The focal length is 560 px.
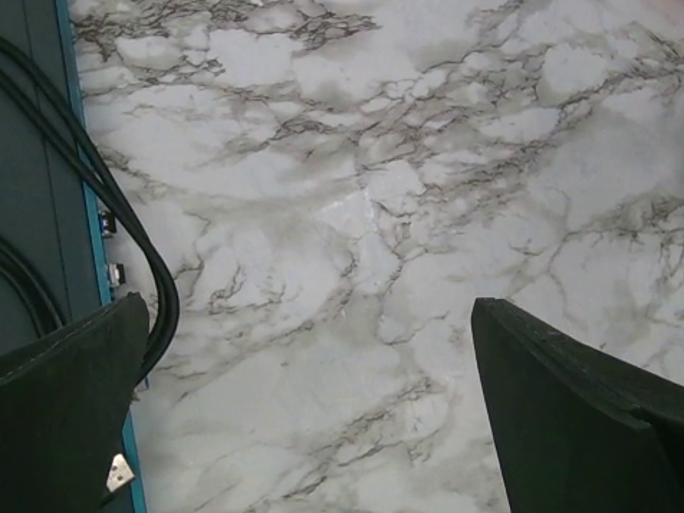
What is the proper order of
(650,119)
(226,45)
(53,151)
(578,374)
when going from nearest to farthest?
(578,374)
(53,151)
(226,45)
(650,119)

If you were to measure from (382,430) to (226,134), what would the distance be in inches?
8.92

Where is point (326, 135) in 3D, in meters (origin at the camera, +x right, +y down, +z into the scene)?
(-0.011, -0.085, 0.393)

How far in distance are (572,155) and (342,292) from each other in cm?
22.6

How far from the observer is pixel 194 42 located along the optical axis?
0.370 m

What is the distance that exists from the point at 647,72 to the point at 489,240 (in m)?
0.226

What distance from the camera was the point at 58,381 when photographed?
0.099 meters

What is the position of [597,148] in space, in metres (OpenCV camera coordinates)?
(0.212, -0.090, 0.465)

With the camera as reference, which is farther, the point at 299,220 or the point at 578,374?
the point at 299,220

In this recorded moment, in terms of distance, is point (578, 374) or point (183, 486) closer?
point (578, 374)

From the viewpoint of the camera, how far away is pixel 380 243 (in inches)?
15.69

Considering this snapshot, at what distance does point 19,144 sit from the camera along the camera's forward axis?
294 millimetres

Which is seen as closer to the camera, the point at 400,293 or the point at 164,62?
the point at 164,62

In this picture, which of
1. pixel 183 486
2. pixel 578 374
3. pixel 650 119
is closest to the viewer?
pixel 578 374

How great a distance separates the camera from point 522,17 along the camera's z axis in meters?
0.453

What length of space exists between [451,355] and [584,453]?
32.6 cm

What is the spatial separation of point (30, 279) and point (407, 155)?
0.257 metres

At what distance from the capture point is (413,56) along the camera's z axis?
419mm

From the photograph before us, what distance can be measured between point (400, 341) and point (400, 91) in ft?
0.598

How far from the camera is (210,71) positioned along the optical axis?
372 mm

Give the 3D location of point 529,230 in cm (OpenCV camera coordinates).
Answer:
(14.6, -2.0, 43.8)

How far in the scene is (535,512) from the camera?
10.8cm

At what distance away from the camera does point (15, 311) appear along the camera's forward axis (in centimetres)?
28.6
